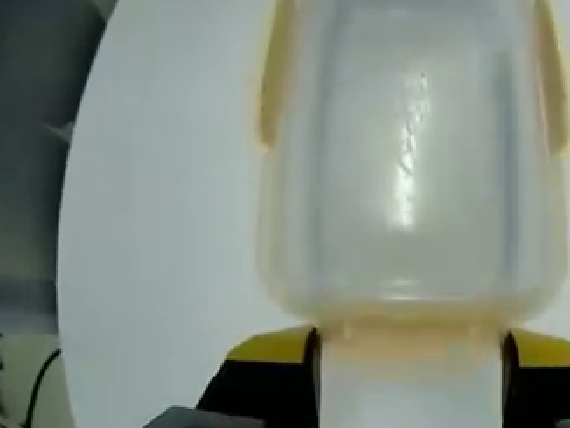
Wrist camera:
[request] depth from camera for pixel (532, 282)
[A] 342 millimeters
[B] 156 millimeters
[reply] B
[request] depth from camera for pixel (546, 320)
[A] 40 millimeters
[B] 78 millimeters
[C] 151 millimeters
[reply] C
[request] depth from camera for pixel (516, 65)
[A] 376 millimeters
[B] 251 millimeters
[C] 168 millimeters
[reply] C
